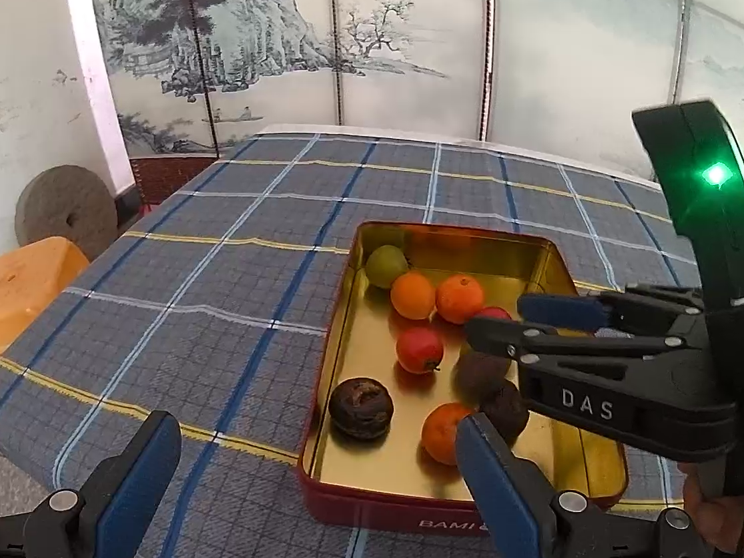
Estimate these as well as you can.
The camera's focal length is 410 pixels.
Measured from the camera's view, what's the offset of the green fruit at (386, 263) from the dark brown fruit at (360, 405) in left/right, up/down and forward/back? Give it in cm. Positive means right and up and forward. 3.2, 9.2, 9.6
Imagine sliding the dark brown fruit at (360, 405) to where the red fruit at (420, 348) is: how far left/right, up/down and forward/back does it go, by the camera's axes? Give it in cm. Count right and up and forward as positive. 4.3, 3.0, 3.0
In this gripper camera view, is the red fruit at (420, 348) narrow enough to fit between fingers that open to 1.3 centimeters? No.
